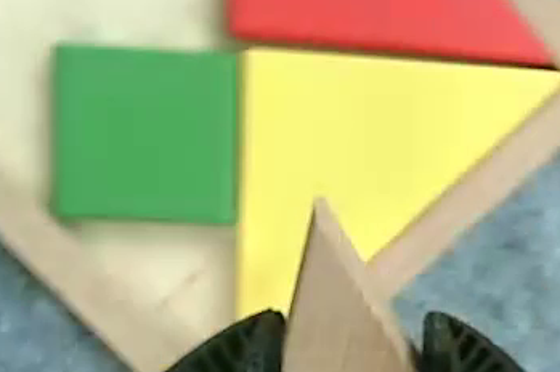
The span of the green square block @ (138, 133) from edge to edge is three centimetres.
